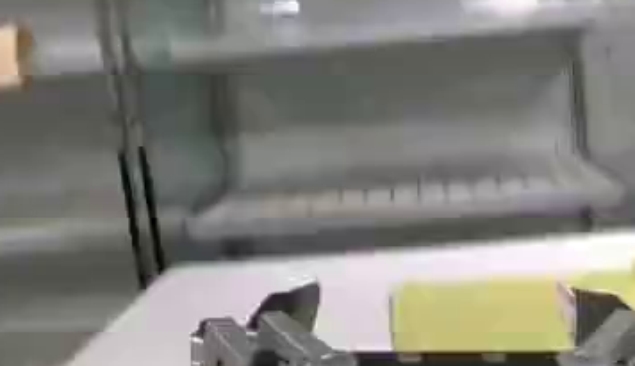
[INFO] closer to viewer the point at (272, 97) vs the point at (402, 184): point at (402, 184)
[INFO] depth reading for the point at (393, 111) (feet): 5.0
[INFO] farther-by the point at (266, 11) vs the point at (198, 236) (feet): 0.9
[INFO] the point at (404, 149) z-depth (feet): 5.0
